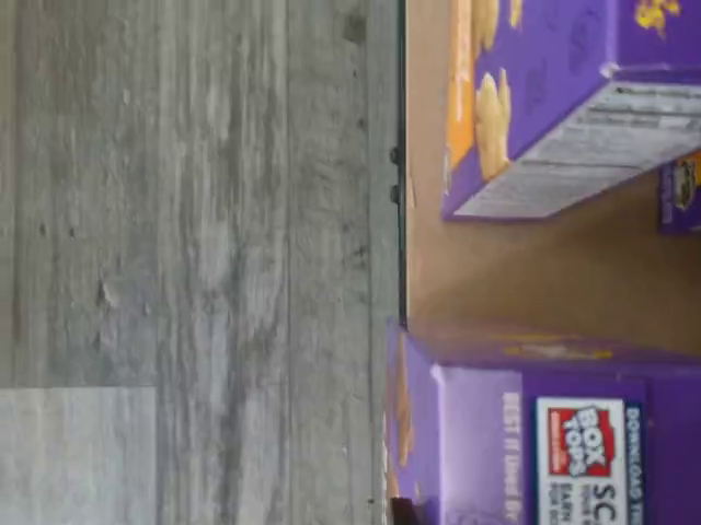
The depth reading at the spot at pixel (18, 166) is 15in.
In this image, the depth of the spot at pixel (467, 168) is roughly 10in.
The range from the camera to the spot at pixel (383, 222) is 15in.
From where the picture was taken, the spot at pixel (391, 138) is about 15in away.
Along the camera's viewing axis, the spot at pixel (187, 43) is 15in out.
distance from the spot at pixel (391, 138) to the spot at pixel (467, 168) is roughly 6in
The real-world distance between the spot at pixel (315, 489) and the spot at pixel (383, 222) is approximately 6in.
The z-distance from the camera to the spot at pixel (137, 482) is 15in.
